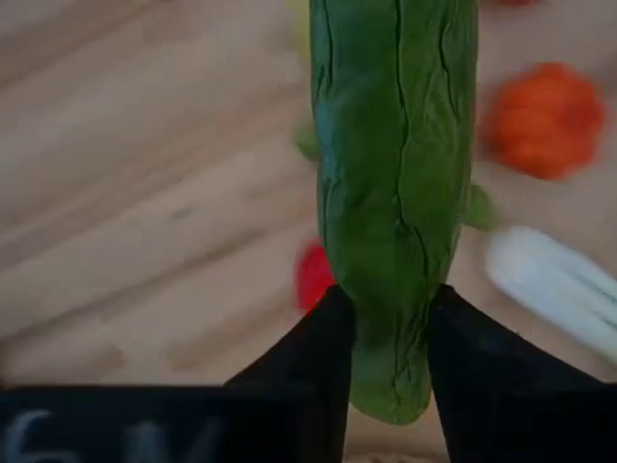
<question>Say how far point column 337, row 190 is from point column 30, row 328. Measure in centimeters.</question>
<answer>They're about 36.5 cm apart.</answer>
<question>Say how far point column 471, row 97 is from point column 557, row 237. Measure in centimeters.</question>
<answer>They're about 30.4 cm apart.</answer>
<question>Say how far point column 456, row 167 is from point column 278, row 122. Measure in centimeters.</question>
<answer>They're about 24.8 cm apart.</answer>
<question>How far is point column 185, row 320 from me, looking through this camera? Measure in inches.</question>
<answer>Approximately 14.0 in.</answer>
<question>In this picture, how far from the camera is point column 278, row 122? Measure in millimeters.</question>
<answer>It's about 317 mm away.</answer>
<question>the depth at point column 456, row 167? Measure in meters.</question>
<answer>It's about 0.085 m away.</answer>
